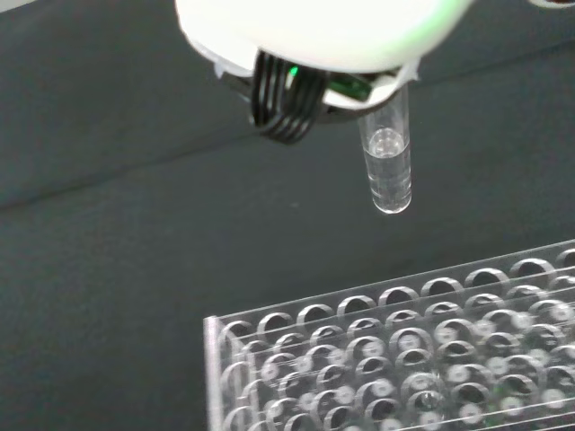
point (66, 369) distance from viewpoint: 16.4 inches.
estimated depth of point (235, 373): 13.1 inches.
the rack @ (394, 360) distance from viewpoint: 14.0 inches.
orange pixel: Can't see any orange.
